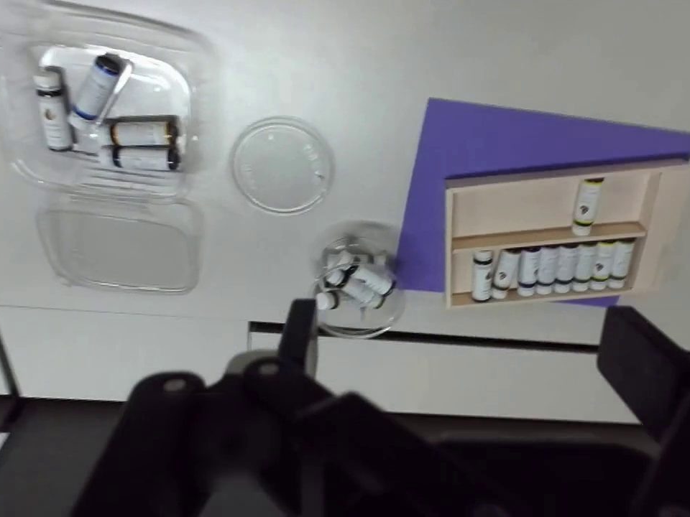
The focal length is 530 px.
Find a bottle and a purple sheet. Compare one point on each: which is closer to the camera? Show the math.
Bottle: at (52, 99), depth ≈ 52.6 cm
Purple sheet: at (483, 141), depth ≈ 60.4 cm
Depths: 52.6 < 60.4
Answer: bottle
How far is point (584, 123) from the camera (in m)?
0.599
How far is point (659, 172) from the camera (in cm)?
61.2
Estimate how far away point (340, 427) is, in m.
0.089
